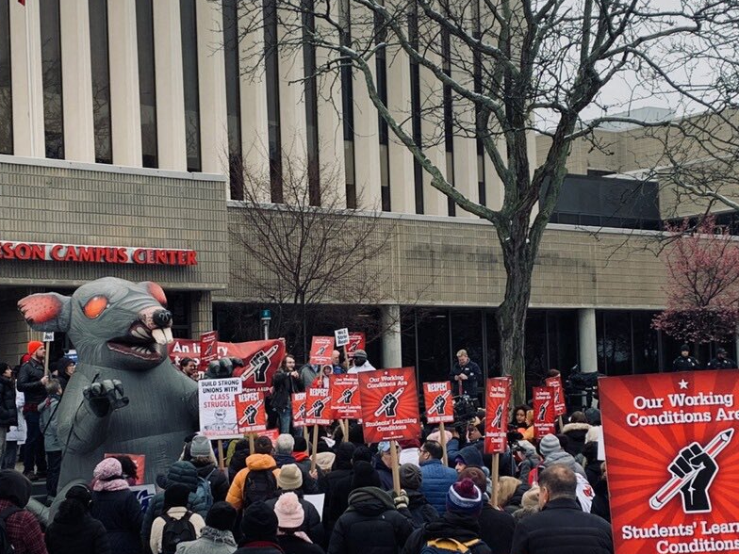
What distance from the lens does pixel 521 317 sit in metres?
21.9

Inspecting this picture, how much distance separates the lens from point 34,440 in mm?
19011

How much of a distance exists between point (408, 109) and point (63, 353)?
15.0m

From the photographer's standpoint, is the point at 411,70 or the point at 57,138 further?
the point at 411,70

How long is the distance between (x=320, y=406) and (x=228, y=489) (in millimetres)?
5601

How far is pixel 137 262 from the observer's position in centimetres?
2692

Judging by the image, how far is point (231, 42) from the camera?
3095cm

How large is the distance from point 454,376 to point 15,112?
33.8 ft

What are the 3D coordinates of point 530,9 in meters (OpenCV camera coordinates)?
(2.30, -3.83, 19.98)

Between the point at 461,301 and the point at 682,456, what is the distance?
96.1 ft

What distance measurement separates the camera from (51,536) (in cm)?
950

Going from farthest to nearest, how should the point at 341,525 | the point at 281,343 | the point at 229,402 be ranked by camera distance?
the point at 281,343 > the point at 229,402 > the point at 341,525

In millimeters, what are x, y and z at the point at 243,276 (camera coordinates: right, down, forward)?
(-2707, -10, 29664)

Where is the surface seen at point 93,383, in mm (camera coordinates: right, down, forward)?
(-2853, 1106, 14206)

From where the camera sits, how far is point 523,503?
8.89 m

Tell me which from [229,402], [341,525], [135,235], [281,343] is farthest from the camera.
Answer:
[135,235]

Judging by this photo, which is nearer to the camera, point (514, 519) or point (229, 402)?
point (514, 519)

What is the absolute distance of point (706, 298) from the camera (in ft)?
128

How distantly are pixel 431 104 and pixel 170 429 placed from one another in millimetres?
20573

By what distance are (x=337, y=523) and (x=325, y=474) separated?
306 cm

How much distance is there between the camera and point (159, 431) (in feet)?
50.3

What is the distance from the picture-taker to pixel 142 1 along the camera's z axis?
98.1 feet

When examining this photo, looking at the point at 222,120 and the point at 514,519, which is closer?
the point at 514,519
